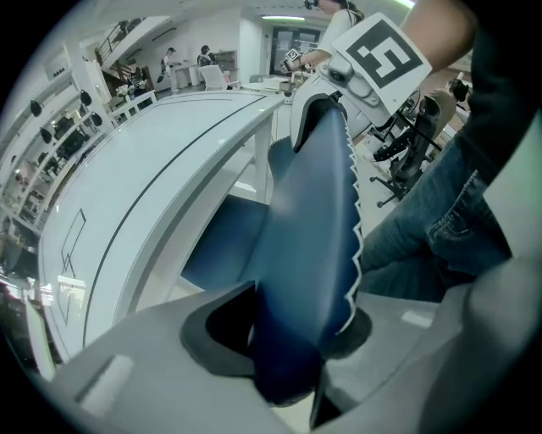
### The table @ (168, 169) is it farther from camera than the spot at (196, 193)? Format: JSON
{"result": false}

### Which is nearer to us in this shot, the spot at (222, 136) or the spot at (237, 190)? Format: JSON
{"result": "spot at (222, 136)"}

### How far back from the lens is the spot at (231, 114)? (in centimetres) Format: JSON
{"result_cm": 20.5}

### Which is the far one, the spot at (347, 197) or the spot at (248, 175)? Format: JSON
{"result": "spot at (248, 175)"}

